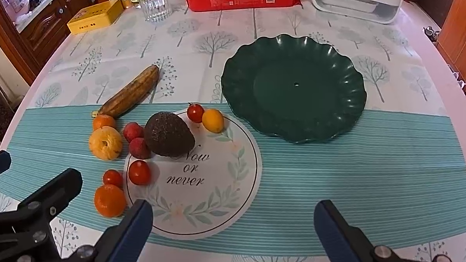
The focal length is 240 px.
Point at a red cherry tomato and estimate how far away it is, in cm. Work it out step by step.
Location: (138, 169)
Opposite edges: (139, 159), (139, 185)
Size in pixels = 185 - 159 = 26 px
Real size ≈ 3.5 cm
Depth = focal length · real size / size in pixels = 240 · 3.5 / 26 = 32.3 cm
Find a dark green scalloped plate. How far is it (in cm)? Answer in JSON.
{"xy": [294, 88], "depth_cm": 38.2}
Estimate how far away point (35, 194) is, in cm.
9.4
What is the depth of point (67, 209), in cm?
30.3
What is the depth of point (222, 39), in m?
0.484
